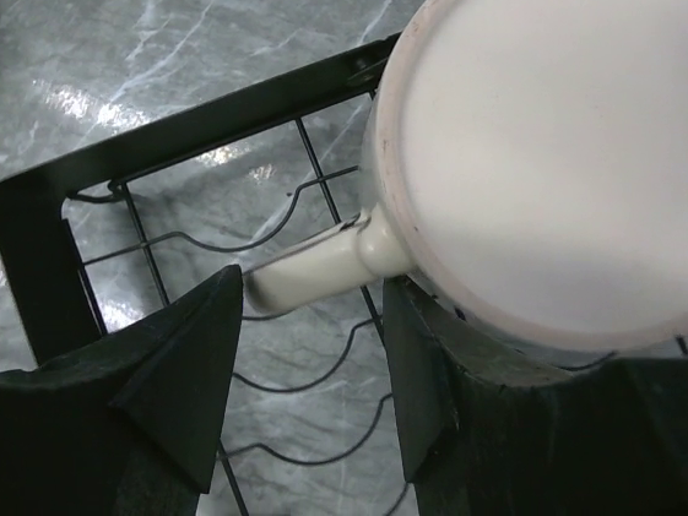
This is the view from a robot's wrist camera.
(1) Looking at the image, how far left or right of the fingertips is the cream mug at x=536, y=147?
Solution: 5.3 centimetres right to line up with the cream mug at x=536, y=147.
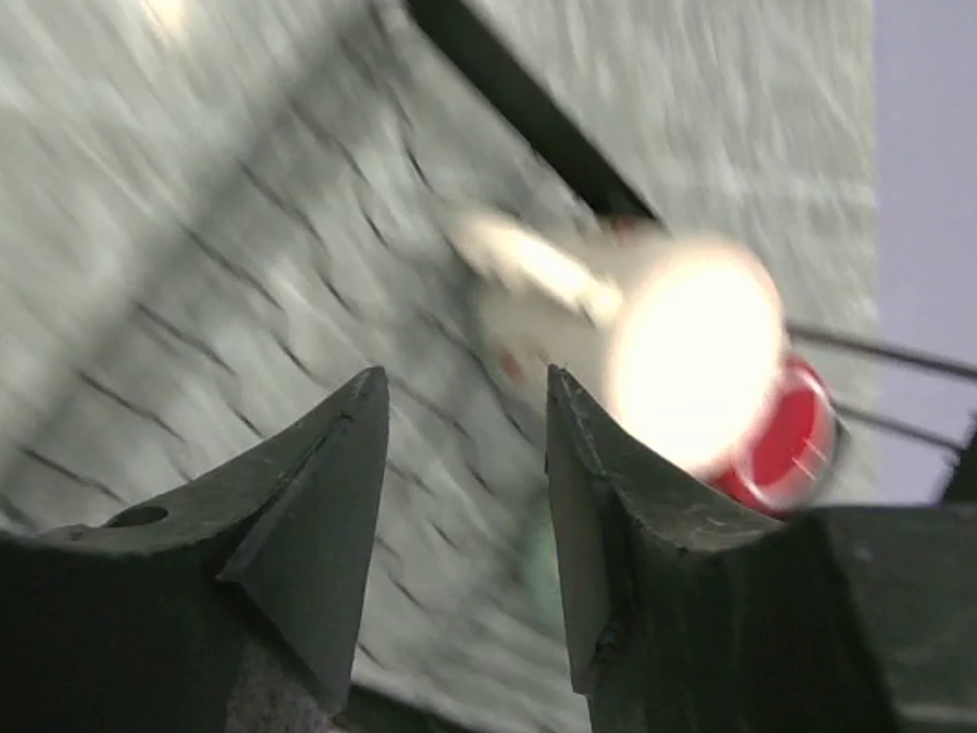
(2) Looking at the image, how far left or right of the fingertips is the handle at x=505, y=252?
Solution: 1.1 centimetres right to line up with the handle at x=505, y=252.
